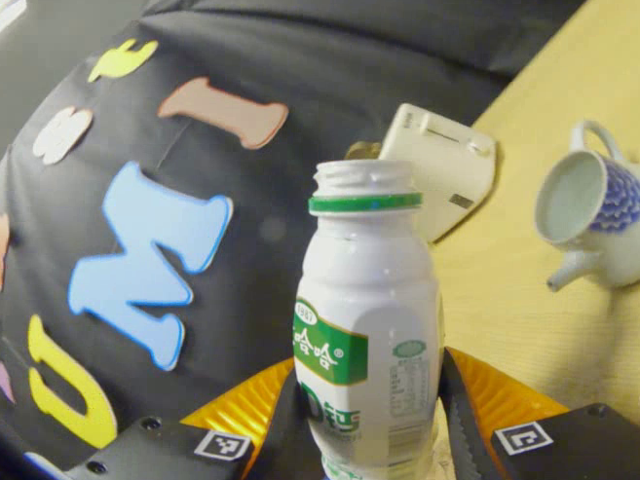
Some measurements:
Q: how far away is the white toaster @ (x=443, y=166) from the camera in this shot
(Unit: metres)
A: Approximately 0.379 m.
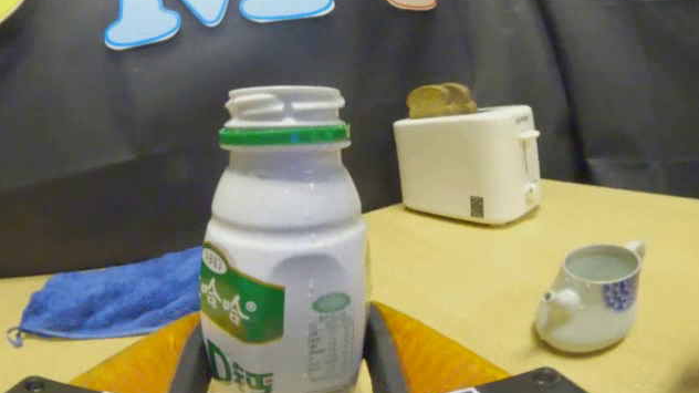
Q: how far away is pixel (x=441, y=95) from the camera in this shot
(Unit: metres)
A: Approximately 0.511 m.
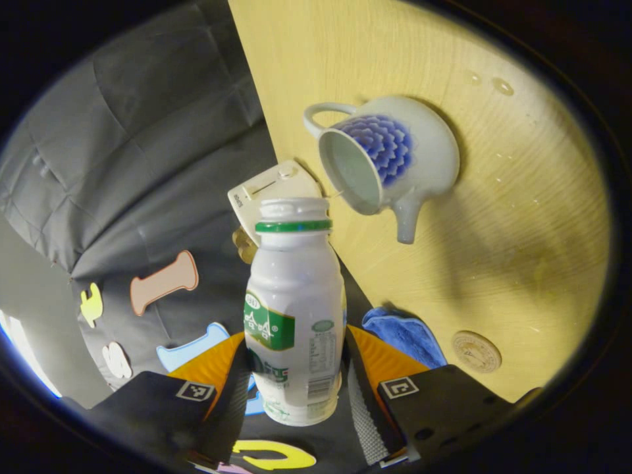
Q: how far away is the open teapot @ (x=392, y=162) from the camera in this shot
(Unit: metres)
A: Approximately 0.118 m.
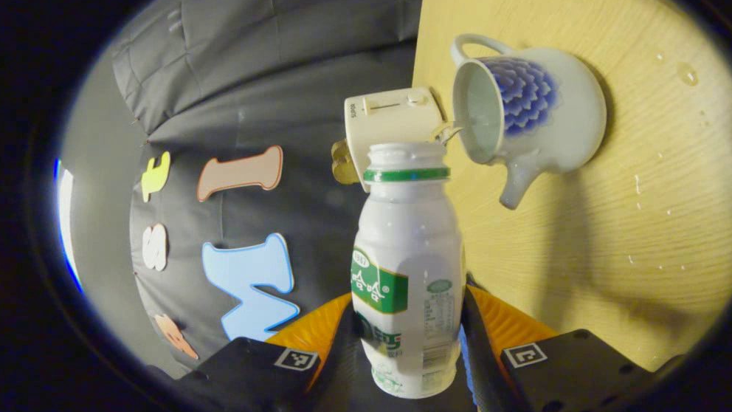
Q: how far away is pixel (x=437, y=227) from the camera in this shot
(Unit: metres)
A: Approximately 0.094 m.
